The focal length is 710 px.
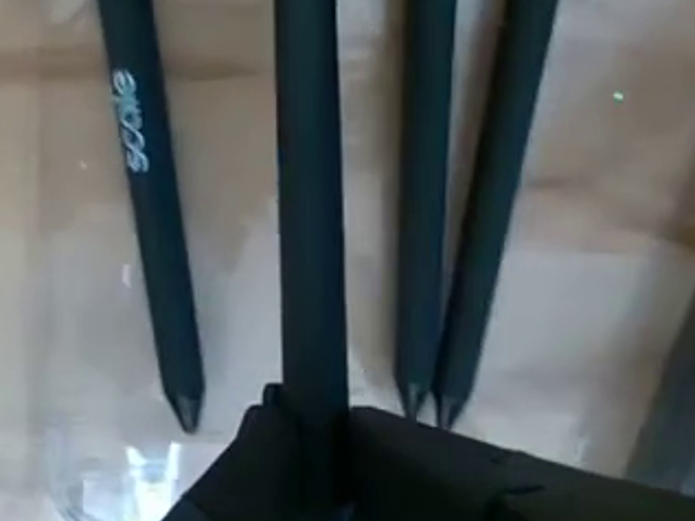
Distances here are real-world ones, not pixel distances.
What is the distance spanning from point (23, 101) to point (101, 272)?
39 millimetres

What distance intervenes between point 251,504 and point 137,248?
0.310 ft

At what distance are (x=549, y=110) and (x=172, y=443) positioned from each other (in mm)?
118

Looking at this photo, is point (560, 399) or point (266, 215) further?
point (560, 399)

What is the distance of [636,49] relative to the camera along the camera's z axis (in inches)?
6.42

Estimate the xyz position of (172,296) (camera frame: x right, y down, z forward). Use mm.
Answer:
(-38, 8, 152)

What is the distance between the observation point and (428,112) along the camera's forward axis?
0.495 ft

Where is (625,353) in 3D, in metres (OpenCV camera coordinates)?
(0.073, 0.025, 0.198)

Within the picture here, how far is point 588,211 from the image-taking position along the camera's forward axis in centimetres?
17.7

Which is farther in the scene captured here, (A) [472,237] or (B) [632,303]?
(B) [632,303]

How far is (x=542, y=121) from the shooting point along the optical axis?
0.540 feet

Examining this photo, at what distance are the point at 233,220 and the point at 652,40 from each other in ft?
0.316

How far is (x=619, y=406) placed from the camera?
20.6 centimetres

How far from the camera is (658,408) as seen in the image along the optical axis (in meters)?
0.208

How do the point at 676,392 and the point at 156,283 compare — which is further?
the point at 676,392

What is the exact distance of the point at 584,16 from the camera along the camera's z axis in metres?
0.157

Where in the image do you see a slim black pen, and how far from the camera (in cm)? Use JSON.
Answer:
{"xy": [308, 163], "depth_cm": 10.6}

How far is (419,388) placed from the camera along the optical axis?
0.583ft
